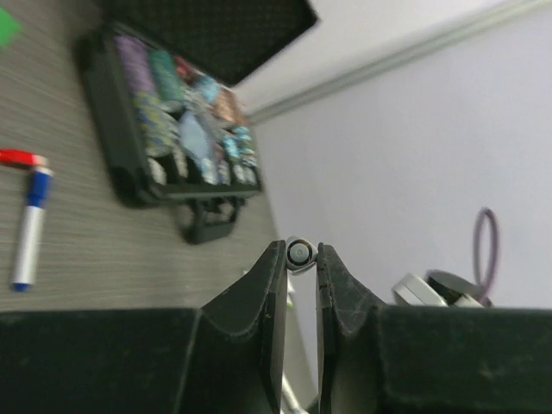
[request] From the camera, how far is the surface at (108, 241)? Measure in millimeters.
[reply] 399 mm
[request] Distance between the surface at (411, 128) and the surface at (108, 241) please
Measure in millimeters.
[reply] 670 mm
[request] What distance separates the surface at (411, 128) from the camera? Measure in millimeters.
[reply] 817 mm
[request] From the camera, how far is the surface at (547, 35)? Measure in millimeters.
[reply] 739 mm
